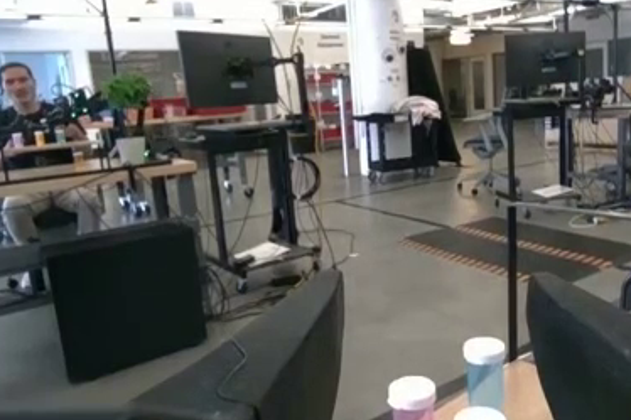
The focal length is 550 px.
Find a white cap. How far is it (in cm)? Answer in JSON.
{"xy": [410, 393], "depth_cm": 30.7}
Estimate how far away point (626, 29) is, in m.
4.83
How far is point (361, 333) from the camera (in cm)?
240.3
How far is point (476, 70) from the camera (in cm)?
497.2
